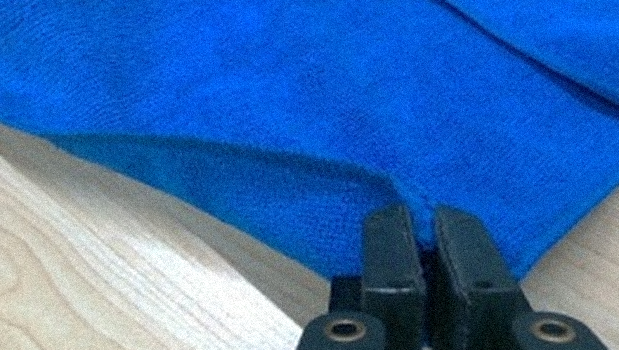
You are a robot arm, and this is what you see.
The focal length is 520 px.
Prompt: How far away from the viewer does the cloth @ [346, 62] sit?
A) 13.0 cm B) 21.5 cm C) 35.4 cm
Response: B

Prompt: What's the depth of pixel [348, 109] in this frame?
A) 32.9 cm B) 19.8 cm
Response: B

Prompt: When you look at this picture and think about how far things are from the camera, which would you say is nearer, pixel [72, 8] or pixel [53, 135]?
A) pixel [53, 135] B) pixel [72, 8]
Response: A

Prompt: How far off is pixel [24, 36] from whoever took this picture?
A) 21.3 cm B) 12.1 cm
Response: A

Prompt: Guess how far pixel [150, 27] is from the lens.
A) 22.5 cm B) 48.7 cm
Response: A

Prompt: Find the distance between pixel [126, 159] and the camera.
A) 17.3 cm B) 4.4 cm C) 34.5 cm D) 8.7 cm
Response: A

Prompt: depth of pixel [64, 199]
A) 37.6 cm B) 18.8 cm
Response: B

